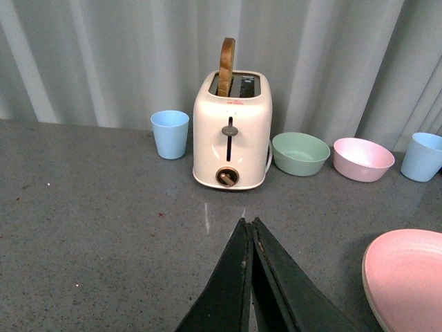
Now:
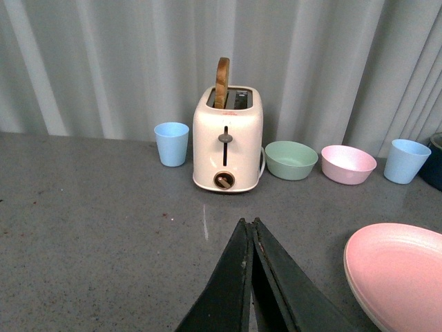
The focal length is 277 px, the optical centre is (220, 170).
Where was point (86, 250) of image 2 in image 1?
[72, 255]
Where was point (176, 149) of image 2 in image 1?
[175, 140]
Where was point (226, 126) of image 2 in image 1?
[230, 117]
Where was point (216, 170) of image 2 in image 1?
[219, 165]
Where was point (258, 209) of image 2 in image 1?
[264, 208]
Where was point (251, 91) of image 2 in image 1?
[258, 77]
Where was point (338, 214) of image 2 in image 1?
[352, 215]
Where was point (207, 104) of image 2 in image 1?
[209, 90]
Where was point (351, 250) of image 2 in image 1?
[370, 260]
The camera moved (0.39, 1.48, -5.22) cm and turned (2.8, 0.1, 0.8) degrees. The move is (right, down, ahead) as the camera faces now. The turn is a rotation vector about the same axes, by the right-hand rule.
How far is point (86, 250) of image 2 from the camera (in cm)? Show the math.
In image 1: (72, 255)
Lens distortion: small
Without the rotation = (72, 255) rotated by (-2.8, -0.1, -0.8) degrees = (70, 272)
Disparity in y = 272 - 250 = 22 px
Pixels from centre = 272 - 170 = 102 px
Depth = (focal length · move down - pixels from centre · move ahead) / disparity = (277 · 1.48 - 102 · (-5.22)) / 22 = (409.96 - (-532.44)) / 22 = 942.4 / 22 = 42.8 cm
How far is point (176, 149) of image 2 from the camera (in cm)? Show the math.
In image 1: (175, 140)
Lens distortion: small
Without the rotation = (175, 140) rotated by (-2.8, -0.1, -0.8) degrees = (174, 154)
Disparity in y = 154 - 149 = 5 px, too small to triangulate
Estimated depth ≈ 61.5 cm
